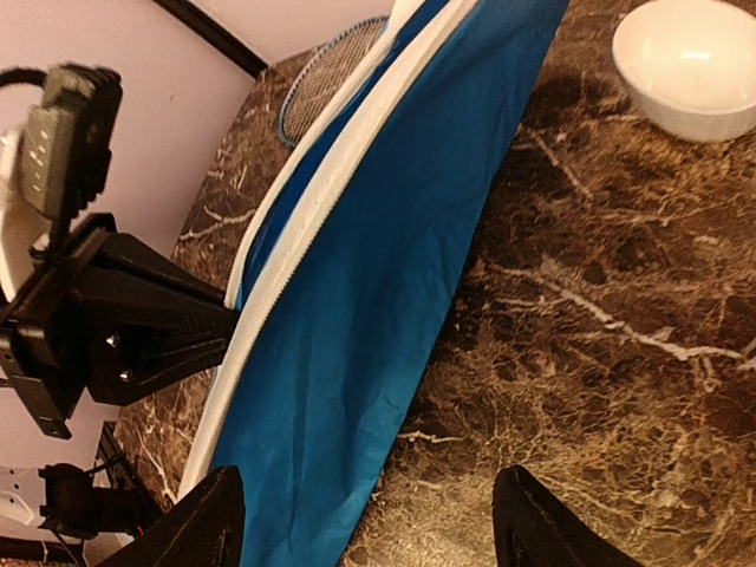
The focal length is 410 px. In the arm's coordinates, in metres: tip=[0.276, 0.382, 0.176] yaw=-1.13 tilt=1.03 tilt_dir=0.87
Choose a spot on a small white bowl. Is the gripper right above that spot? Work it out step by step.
Small white bowl: pixel (683, 52)
Going straight down, the gripper lands at: (523, 467)
Error right in the image ~ 0.187 m
Error up in the image ~ 0.240 m
Image right, in the arm's axes = (cos(yaw), sin(yaw)) = (cos(-1.13), sin(-1.13)) = (0.427, -0.904)
Image up, in the arm's axes = (-sin(yaw), cos(yaw)) = (0.904, 0.427)
Move = error right * image right + error up * image up = 0.187 * (0.427, -0.904) + 0.240 * (0.904, 0.427) = (0.297, -0.067) m
New position = tip + move = (0.276, 0.382) + (0.297, -0.067) = (0.573, 0.315) m
Distance to move = sqrt(0.297**2 + (-0.067)**2) = 0.304 m
Lined up (within 0.02 m)? 0.304 >= 0.02, so no
